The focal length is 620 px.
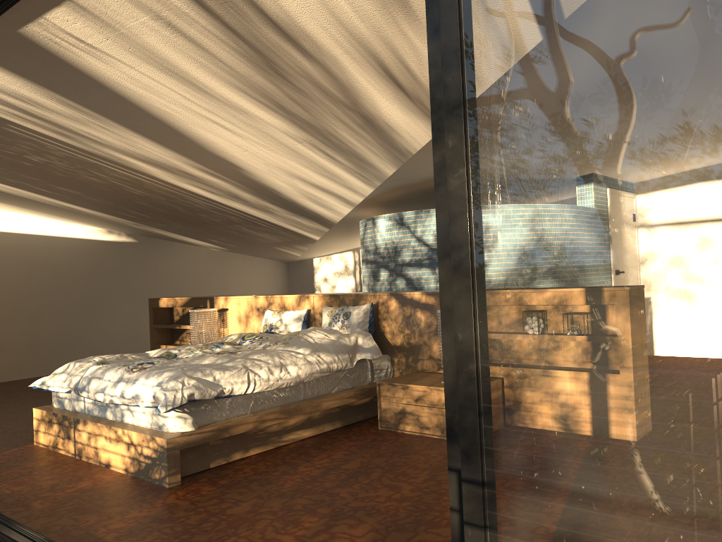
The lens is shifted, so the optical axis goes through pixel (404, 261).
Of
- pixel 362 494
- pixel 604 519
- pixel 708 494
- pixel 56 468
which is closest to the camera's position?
pixel 708 494

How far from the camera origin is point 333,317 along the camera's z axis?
528 cm

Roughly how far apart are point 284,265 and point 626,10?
10.8 m

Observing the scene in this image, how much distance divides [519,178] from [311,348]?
359 cm

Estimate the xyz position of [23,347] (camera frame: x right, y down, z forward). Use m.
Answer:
(-4.92, 1.11, 8.05)

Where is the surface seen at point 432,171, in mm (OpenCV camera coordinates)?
(251, -805, 5589)

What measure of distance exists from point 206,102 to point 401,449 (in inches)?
101

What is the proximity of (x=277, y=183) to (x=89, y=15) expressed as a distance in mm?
2987

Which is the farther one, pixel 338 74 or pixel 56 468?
pixel 56 468

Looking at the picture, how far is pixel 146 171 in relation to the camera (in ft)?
19.0

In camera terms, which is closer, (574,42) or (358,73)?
(574,42)

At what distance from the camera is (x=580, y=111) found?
1138 mm

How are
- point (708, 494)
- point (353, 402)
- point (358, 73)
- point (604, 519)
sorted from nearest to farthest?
point (708, 494) → point (604, 519) → point (358, 73) → point (353, 402)

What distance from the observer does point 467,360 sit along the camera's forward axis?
1.29 metres

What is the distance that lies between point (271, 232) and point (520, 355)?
7662 millimetres

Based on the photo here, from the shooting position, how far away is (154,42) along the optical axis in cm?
327

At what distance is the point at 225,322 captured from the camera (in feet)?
21.6

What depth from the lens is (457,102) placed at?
1.30 meters

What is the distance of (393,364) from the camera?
5164 mm

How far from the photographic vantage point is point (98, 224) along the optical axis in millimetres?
8633

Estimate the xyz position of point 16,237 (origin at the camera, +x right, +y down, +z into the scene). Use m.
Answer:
(-5.01, -0.31, 8.05)

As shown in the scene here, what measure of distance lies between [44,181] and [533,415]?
21.5 feet

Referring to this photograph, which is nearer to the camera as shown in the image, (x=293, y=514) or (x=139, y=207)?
(x=293, y=514)
